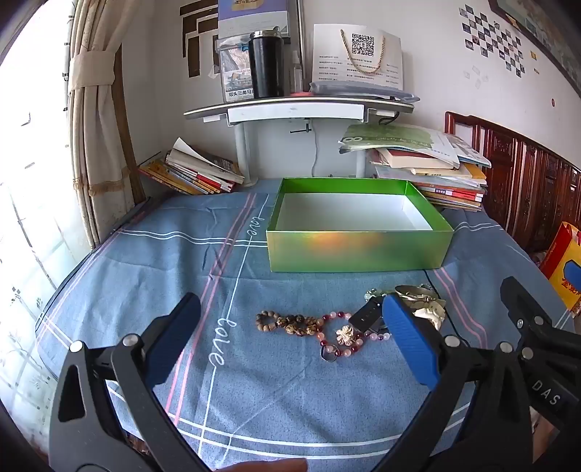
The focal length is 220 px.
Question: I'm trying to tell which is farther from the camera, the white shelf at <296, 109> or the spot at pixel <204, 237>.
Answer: The spot at pixel <204, 237>, I'd say.

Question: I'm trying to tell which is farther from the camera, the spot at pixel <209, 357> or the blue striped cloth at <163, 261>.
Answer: The blue striped cloth at <163, 261>, I'd say.

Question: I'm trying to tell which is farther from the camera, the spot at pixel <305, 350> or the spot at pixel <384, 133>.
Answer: The spot at pixel <384, 133>, I'd say.

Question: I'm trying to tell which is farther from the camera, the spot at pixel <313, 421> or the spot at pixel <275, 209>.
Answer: The spot at pixel <275, 209>, I'd say.

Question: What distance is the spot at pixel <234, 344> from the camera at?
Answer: Its depth is about 22.6 cm.

